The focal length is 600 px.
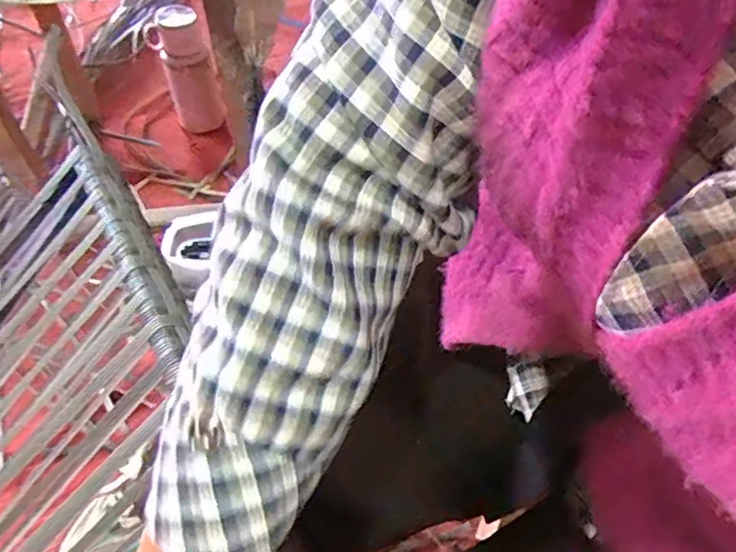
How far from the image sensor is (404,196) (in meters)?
0.25

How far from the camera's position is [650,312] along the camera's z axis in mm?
166

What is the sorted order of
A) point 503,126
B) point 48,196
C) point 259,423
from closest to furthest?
point 503,126, point 259,423, point 48,196

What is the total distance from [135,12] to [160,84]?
0.21 m

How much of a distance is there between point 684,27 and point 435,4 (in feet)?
0.27

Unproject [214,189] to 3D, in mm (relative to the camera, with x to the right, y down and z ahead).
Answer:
(-261, -149, 1040)

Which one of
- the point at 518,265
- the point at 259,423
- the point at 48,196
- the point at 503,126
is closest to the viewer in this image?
the point at 503,126

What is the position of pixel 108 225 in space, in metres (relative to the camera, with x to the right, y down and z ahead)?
(-0.185, -0.036, 0.438)

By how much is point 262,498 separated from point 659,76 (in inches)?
7.96

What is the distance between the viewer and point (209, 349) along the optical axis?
9.50 inches

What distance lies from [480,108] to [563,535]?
0.809 feet

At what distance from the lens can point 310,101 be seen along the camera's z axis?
22.2 centimetres

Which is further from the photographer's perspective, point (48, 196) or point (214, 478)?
point (48, 196)

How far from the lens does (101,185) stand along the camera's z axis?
0.46 m

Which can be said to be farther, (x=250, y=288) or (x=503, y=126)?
(x=250, y=288)

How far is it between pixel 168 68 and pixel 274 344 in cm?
93.1

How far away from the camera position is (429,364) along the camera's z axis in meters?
0.37

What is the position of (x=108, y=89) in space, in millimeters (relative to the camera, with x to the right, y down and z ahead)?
(-513, -370, 1210)

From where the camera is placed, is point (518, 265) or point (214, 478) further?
point (518, 265)

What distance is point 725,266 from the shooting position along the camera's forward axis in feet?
0.51

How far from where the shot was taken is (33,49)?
4.177 feet

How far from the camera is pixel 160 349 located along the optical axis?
0.38 metres

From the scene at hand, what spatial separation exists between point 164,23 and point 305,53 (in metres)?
0.86
